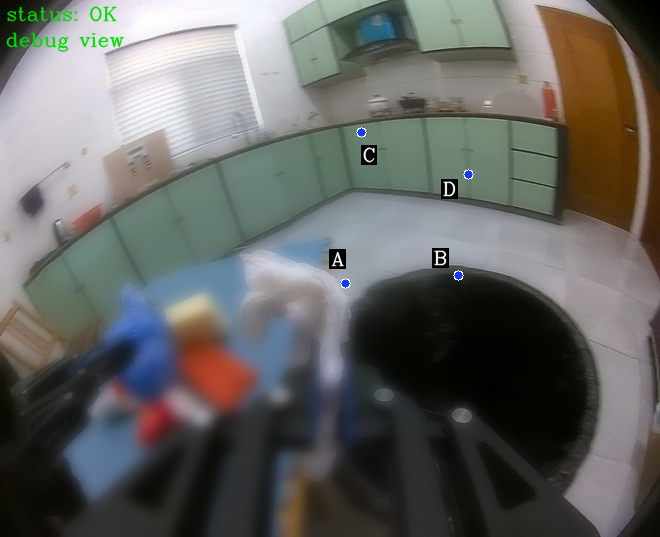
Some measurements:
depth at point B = 0.34 m
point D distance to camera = 1.71 m
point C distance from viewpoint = 2.20 m
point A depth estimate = 1.32 m
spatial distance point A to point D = 1.41 m
